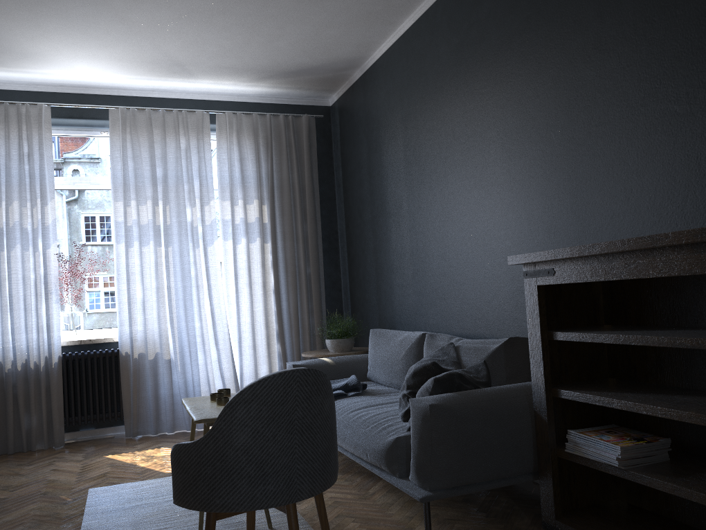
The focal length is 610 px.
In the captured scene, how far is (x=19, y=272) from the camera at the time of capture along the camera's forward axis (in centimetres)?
488

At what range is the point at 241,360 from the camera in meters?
5.40

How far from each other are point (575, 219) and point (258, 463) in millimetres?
1842

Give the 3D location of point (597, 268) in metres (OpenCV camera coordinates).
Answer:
(0.87, 0.01, 2.19)

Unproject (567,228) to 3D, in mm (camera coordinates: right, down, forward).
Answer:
(1033, -176, 2955)

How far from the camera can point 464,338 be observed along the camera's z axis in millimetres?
3888

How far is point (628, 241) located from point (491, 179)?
160 centimetres

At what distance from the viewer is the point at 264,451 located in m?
2.02

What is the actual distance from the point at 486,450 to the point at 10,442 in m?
3.94

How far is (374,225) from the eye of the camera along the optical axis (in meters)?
5.19

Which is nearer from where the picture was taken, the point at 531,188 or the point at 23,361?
the point at 531,188

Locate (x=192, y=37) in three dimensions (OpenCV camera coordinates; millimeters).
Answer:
(-1171, -1651, 4491)

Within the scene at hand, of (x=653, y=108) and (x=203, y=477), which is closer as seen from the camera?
(x=203, y=477)

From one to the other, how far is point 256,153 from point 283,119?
411mm

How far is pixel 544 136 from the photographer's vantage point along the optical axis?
3091 mm

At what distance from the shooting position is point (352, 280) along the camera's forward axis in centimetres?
574

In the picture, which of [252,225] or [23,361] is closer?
[23,361]

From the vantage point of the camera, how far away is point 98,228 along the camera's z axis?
548cm

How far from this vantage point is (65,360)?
4.97 metres

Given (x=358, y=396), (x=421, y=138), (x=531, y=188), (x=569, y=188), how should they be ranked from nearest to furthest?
(x=569, y=188) → (x=531, y=188) → (x=358, y=396) → (x=421, y=138)

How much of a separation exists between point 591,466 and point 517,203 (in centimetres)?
149

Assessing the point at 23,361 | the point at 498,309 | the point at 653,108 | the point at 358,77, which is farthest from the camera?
the point at 358,77

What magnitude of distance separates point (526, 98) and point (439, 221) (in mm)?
1136
